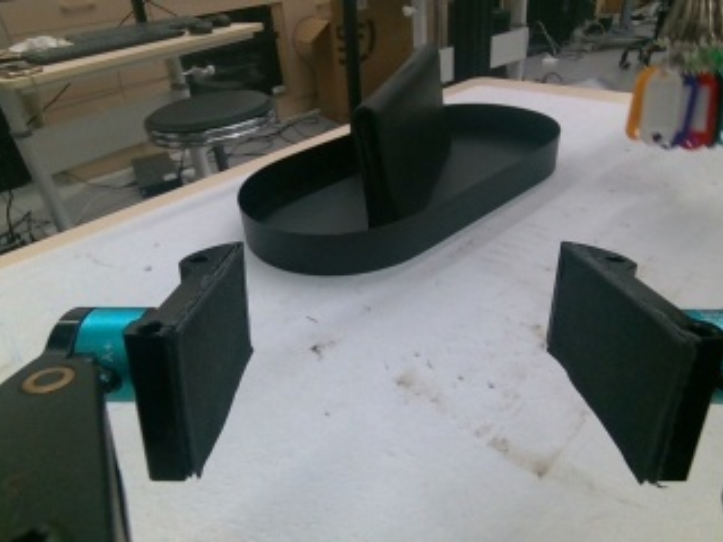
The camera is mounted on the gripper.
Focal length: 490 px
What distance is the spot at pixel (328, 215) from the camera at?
I'd say 381 millimetres.
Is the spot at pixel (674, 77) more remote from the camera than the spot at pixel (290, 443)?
yes
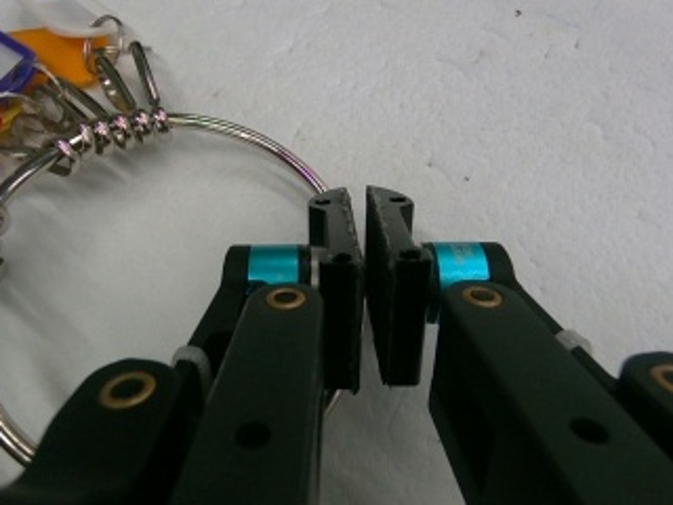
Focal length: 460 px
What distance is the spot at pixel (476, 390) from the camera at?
I'd say 64 millimetres.
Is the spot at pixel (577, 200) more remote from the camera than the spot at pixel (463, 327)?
yes
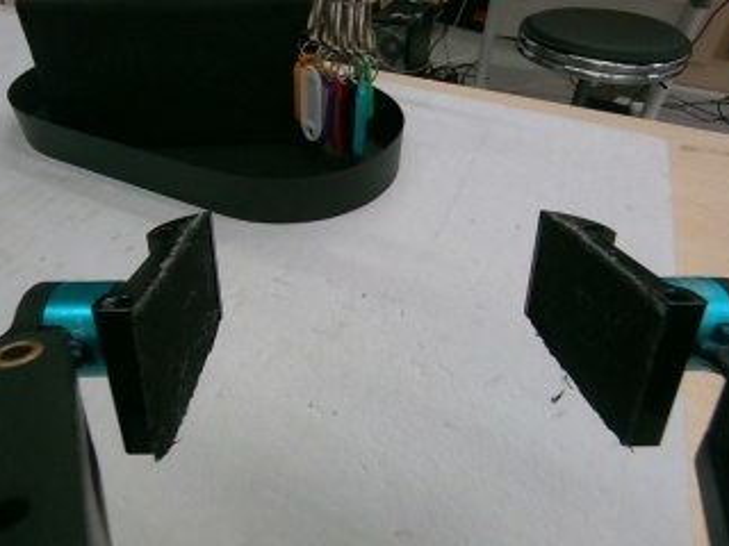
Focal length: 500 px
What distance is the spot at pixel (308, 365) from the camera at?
I'd say 210 millimetres.
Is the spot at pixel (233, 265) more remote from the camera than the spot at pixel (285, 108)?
no
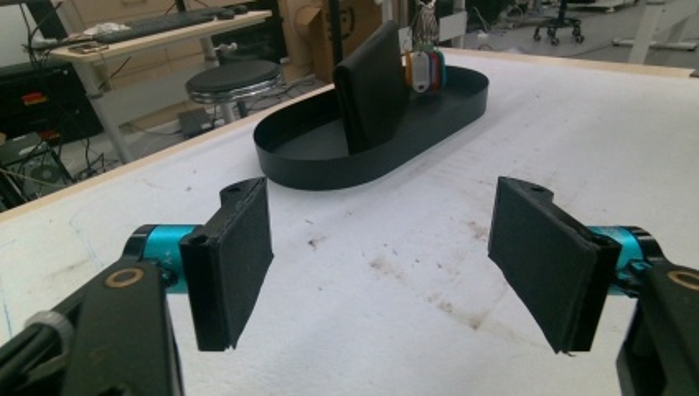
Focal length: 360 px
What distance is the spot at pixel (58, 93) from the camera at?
I'd say 1999 millimetres.
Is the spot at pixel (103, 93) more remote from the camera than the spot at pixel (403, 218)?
yes
